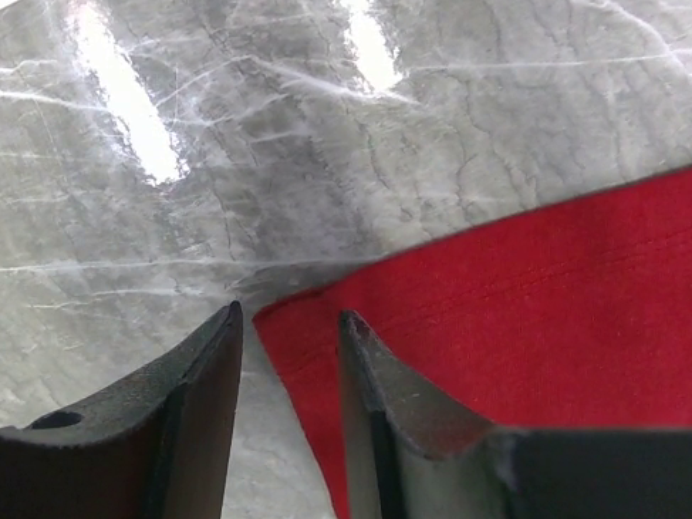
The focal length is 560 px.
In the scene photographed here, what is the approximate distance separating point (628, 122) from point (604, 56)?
1.9 centimetres

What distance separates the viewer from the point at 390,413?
80 mm

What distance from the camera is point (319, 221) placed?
150 mm

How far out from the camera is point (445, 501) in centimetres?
4.7

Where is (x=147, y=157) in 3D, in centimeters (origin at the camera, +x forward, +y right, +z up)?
(14.0, -5.1, 2.6)

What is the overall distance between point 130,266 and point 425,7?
0.102 meters

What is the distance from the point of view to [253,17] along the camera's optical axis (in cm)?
13.1

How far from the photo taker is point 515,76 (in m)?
0.142

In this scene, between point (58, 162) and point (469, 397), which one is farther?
point (469, 397)

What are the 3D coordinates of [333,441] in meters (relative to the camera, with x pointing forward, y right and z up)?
(0.175, -0.004, -0.057)

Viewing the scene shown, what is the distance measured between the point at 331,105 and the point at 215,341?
6.6cm

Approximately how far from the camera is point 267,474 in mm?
179

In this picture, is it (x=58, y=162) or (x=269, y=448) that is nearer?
(x=58, y=162)

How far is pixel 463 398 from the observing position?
175 millimetres

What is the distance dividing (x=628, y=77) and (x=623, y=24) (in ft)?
0.043

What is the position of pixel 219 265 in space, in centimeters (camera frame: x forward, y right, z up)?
(15.2, -3.5, -0.2)

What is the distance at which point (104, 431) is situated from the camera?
0.066m

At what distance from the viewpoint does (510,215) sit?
6.12 inches

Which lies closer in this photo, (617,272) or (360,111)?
(360,111)
